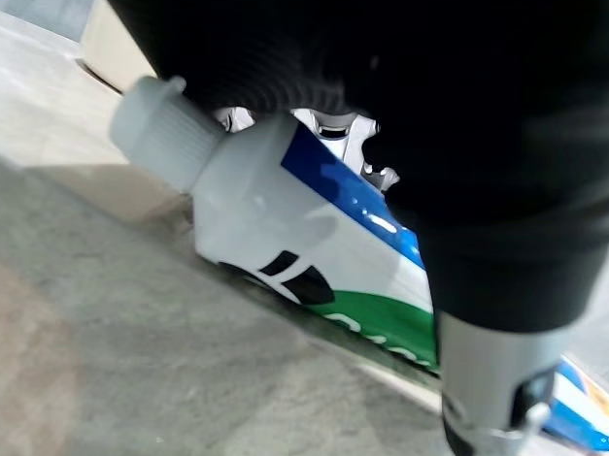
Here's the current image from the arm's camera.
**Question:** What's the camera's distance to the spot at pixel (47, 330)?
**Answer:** 90 millimeters

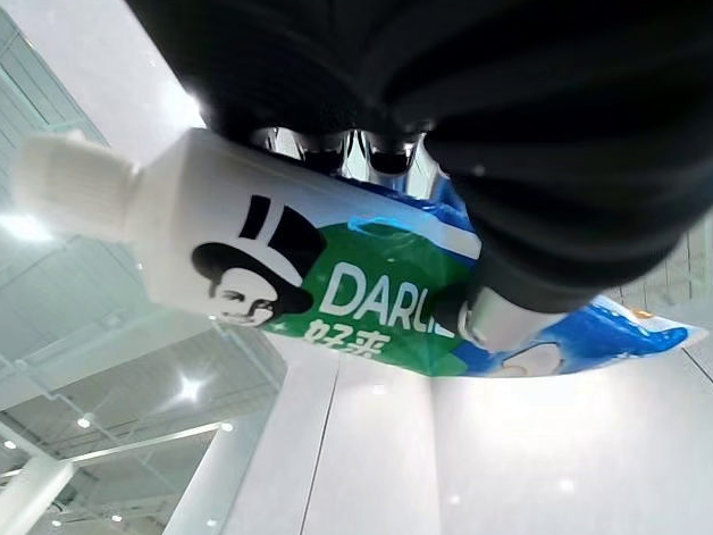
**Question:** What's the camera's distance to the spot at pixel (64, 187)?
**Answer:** 79 millimeters

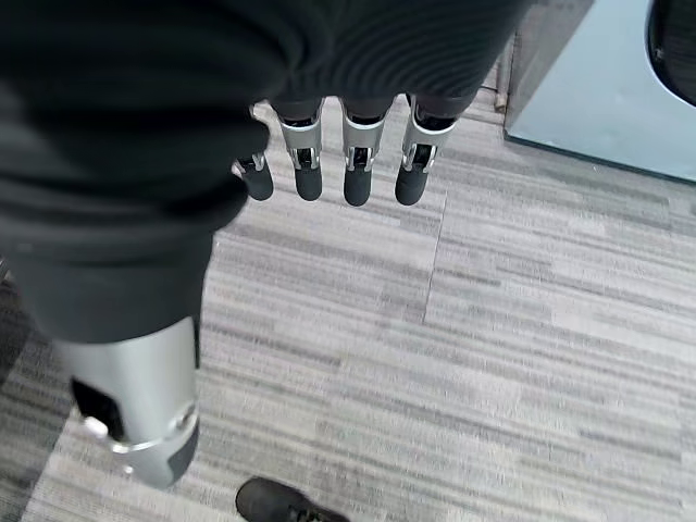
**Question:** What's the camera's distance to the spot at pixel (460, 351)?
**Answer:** 592 millimeters

